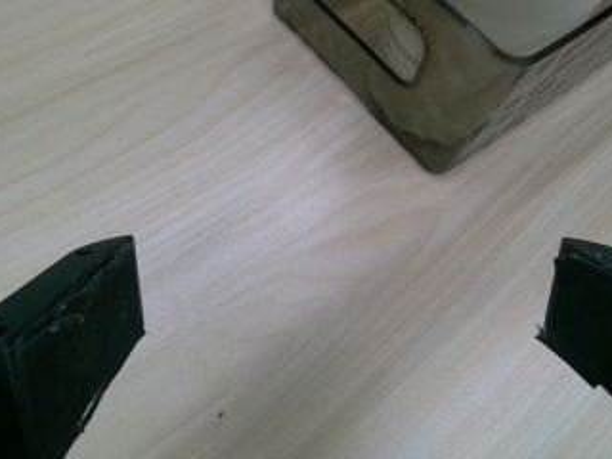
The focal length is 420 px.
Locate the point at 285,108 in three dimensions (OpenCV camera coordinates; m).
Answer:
(-0.011, -0.065, 0.223)

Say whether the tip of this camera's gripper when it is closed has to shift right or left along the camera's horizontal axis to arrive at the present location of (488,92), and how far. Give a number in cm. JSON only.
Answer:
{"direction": "right", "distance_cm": 5.9}

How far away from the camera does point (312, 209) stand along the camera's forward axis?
7.85 inches

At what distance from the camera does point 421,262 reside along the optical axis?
192 mm

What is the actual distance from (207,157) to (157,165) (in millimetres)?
24

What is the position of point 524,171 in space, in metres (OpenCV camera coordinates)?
(0.115, -0.031, 0.217)

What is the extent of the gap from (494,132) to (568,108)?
7.0 centimetres

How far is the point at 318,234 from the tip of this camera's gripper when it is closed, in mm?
81

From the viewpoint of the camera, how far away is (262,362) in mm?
170

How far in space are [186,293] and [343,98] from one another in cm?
13.3

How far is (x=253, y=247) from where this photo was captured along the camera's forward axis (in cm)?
18.9

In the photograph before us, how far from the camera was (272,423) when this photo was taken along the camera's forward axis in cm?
16.1

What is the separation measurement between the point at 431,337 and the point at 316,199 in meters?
0.081

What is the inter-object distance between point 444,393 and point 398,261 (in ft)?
0.192

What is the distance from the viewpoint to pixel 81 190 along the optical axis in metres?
0.196

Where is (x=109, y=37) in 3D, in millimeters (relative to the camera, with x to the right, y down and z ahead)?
(-112, -110, 236)

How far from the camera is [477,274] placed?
191mm

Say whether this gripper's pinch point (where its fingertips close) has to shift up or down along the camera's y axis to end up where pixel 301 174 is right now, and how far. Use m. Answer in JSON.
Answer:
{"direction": "up", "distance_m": 0.035}

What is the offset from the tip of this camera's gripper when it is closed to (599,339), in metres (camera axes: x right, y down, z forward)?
(0.045, 0.013, -0.037)

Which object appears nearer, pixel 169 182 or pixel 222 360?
pixel 222 360

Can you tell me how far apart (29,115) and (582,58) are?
27.0 cm

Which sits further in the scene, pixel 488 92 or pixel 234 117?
pixel 234 117

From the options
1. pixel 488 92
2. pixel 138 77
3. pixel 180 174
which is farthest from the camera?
pixel 138 77

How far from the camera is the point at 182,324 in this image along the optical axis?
0.570ft

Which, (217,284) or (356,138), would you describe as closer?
(217,284)

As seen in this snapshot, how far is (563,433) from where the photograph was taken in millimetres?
166

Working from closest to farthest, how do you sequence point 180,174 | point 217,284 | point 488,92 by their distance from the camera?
point 488,92 → point 217,284 → point 180,174
